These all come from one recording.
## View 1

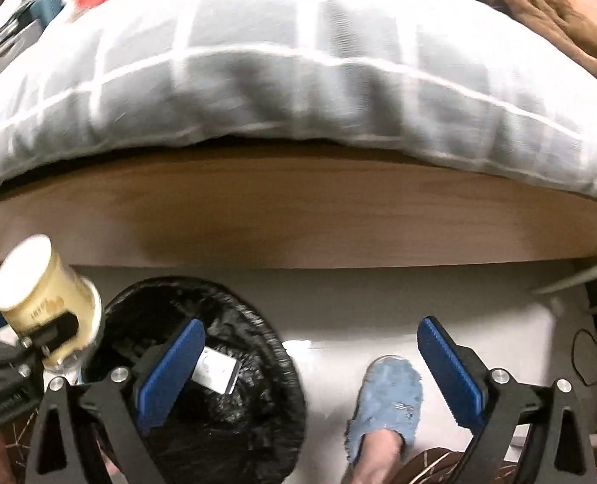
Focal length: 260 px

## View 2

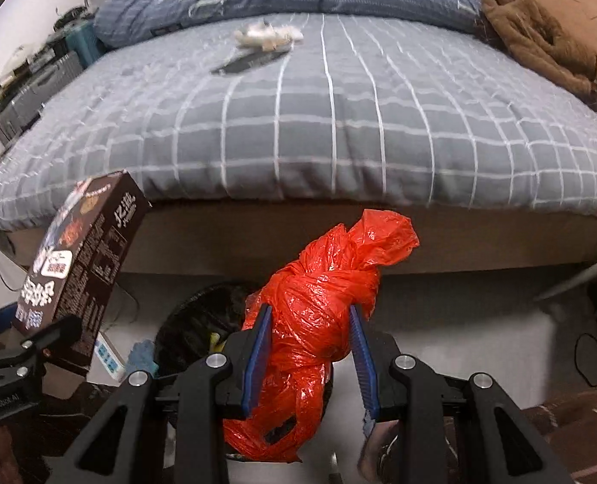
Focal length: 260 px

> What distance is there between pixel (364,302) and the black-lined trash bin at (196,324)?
15.1 inches
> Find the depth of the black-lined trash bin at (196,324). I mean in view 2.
16.7 inches
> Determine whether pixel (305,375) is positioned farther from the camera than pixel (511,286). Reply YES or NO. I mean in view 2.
NO
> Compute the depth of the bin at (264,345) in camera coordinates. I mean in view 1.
9.8 inches
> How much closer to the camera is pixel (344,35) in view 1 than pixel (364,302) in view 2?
1.9 inches
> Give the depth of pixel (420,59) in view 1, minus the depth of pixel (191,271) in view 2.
-13.6 inches
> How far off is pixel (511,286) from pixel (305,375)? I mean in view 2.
32.4 inches
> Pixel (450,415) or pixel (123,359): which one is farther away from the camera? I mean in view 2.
Pixel (123,359)
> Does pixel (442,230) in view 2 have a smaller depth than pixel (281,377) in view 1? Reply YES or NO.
NO
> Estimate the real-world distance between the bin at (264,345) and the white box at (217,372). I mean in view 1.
4.9 inches
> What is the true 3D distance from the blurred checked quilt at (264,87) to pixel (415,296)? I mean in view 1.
20.5 inches
